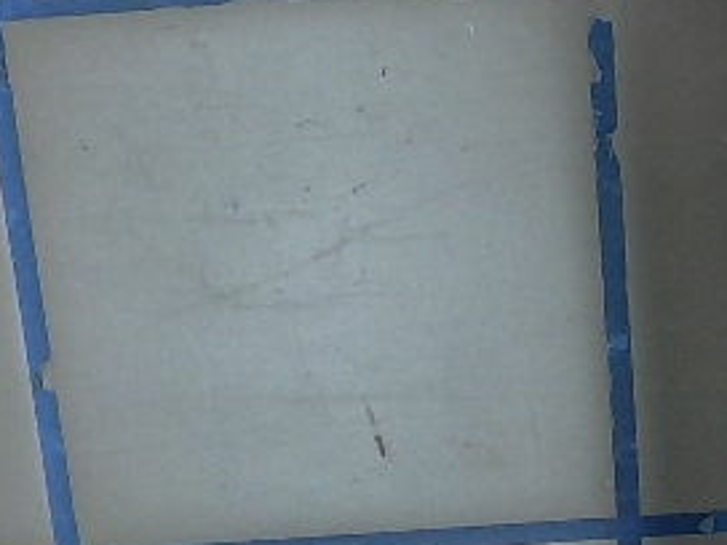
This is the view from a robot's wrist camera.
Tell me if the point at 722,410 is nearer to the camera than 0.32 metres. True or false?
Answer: false
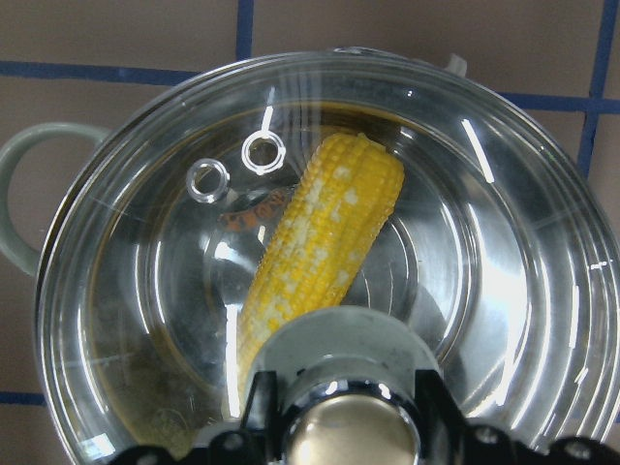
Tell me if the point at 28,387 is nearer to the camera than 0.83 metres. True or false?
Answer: true
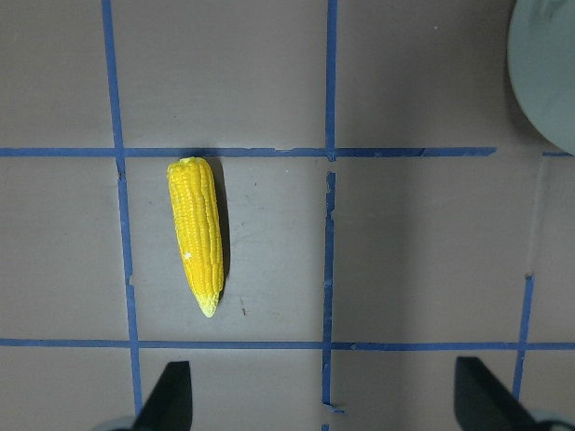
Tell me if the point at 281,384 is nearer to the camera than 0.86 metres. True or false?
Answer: true
